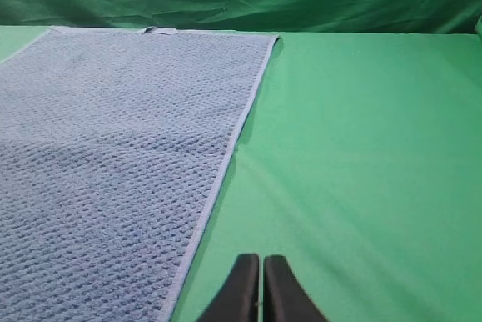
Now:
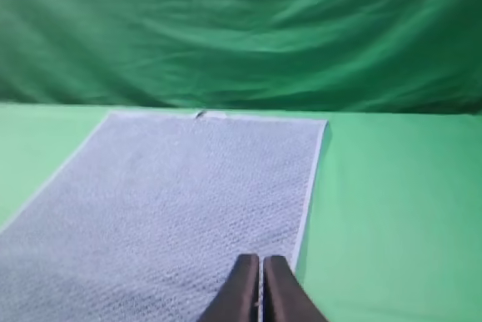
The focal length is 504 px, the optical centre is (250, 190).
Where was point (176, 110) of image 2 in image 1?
[123, 28]
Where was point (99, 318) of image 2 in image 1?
[21, 168]
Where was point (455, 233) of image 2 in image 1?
[406, 110]
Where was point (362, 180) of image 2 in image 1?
[313, 74]
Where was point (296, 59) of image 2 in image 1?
out of view
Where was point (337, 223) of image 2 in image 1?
[287, 104]
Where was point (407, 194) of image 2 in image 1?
[358, 84]
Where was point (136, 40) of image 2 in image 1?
out of view
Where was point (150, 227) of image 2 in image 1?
[86, 106]
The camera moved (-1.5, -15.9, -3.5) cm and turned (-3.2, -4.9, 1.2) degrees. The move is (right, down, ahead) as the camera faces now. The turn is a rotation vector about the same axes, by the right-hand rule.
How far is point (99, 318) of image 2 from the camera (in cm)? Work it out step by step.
Match in image 1: (21, 168)
Lens distortion: small
With the camera's turn undone = (21, 168) rotated by (3.2, 4.9, -1.2) degrees = (70, 145)
Disparity in y = 145 − 318 = -173 px
Pixels from centre = 145 − 190 = -45 px
Depth = (focal length × move down − pixels from centre × move ahead) / disparity = (504 × (-15.9) − (-45) × (-3.5)) / (-173) = (-8013.6 − 157.5) / (-173) = -8171.1 / (-173) = 47.2 cm
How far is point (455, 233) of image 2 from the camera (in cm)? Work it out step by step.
Match in image 1: (406, 110)
Lens distortion: small
With the camera's turn undone = (406, 110) rotated by (3.2, 4.9, -1.2) degrees = (455, 74)
Disparity in y = 74 − 233 = -159 px
Pixels from centre = 74 − 190 = -116 px
Depth = (focal length × move down − pixels from centre × move ahead) / disparity = (504 × (-15.9) − (-116) × (-3.5)) / (-159) = (-8013.6 − 406) / (-159) = -8419.6 / (-159) = 53.0 cm
